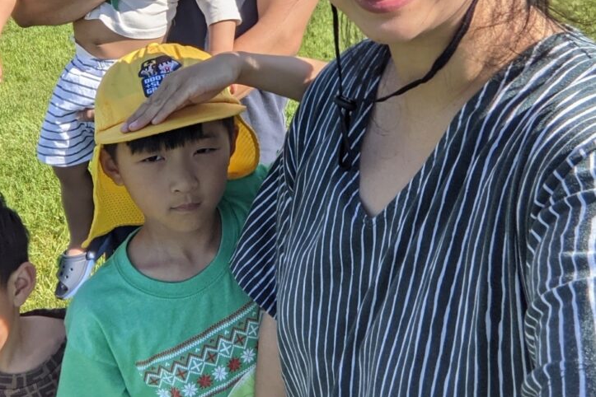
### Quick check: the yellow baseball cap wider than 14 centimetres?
Yep

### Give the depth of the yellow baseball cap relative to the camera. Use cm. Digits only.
129

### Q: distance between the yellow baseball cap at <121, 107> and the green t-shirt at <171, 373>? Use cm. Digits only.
34

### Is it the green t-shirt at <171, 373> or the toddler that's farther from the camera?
toddler

